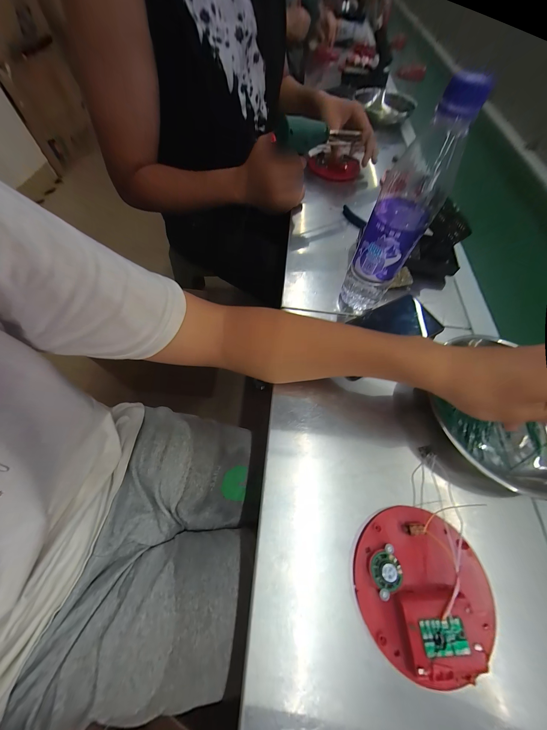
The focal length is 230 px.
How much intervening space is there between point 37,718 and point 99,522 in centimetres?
16.8

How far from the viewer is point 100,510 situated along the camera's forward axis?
30.8 centimetres

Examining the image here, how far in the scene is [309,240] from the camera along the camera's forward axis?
59.2cm

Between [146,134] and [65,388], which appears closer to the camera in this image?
[65,388]

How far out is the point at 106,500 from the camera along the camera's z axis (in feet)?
1.033

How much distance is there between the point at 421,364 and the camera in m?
0.216

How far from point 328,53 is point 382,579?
1.937 metres

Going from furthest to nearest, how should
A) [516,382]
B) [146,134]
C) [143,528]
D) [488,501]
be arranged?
1. [488,501]
2. [146,134]
3. [143,528]
4. [516,382]

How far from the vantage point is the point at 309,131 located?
396 millimetres

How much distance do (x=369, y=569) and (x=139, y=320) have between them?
309 mm

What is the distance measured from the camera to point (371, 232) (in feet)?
0.892

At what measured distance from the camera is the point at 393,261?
28.3 cm

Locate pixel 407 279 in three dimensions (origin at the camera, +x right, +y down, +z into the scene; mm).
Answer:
(226, -144, 392)

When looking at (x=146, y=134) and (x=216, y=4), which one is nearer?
(x=216, y=4)

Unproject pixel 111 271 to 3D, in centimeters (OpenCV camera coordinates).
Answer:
(-13.3, -7.7, 19.1)

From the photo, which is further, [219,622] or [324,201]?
[324,201]

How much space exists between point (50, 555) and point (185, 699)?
212 mm

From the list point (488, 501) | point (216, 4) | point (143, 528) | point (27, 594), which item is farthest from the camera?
point (488, 501)

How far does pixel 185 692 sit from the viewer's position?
0.245 m

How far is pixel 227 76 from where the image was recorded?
430 mm

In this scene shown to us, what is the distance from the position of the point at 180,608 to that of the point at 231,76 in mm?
829

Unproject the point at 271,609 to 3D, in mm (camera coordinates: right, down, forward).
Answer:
(-2, 215, 204)

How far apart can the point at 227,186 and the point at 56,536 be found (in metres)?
0.640
